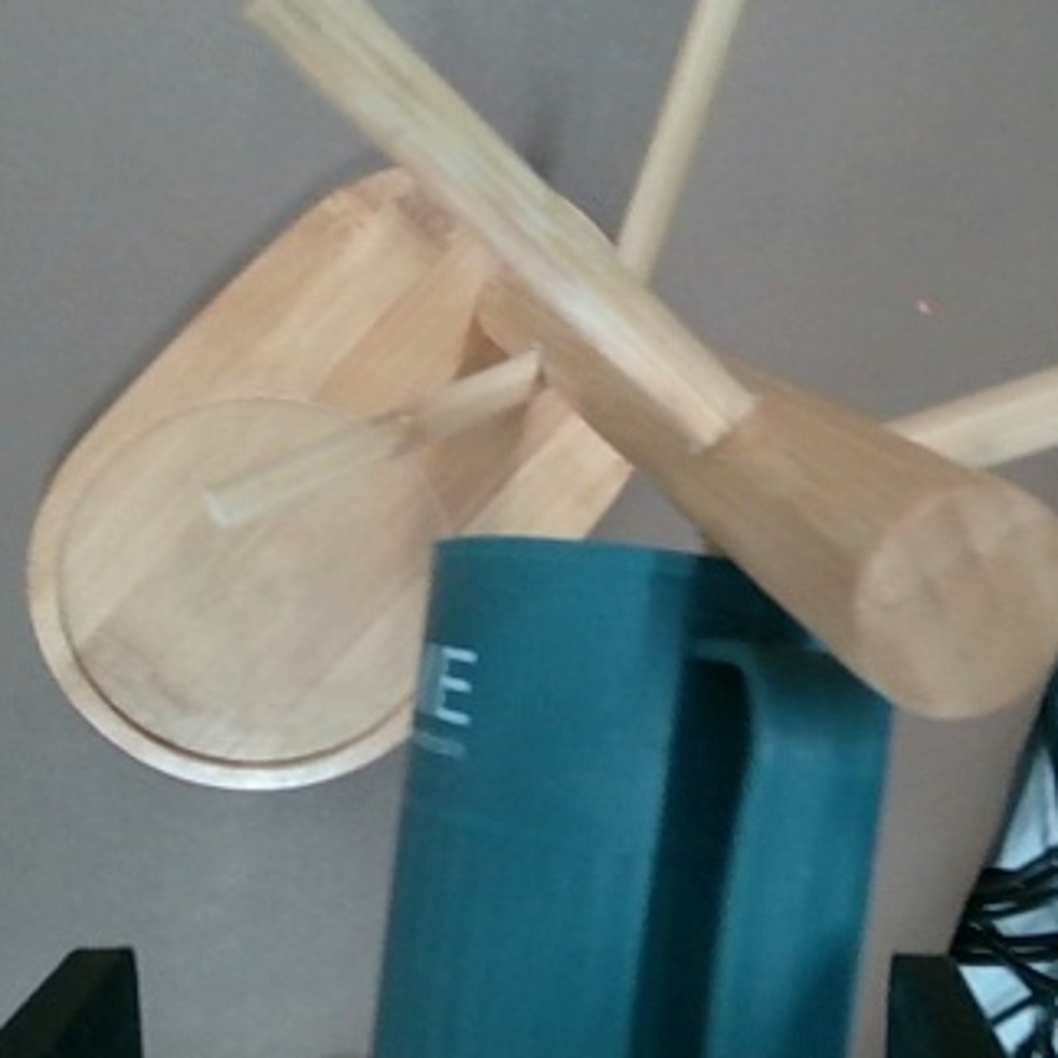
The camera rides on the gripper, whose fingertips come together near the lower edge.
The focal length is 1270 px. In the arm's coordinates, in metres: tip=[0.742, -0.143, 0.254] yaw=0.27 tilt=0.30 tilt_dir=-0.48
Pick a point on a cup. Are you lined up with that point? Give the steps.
Cup: at (630, 895)
Spot straight below the gripper: (500, 976)
Error right in the picture ≈ 0.018 m
Error up in the picture ≈ 0.012 m
Picture right, in the arm's axes = (cos(yaw), sin(yaw)) = (cos(0.27), sin(0.27)) = (0.964, 0.267)
Picture up, in the arm's axes = (-sin(yaw), cos(yaw)) = (-0.267, 0.964)
Move = error right * picture right + error up * picture up = 0.018 * (0.964, 0.267) + 0.012 * (-0.267, 0.964) = (0.014, 0.016) m
Goal = tip + move = (0.742, -0.143) + (0.014, 0.016) = (0.756, -0.127) m
Distance to move = sqrt(0.014^2 + 0.016^2) = 0.021 m
Lined up (within 0.02 m)? 0.021 >= 0.02, so no
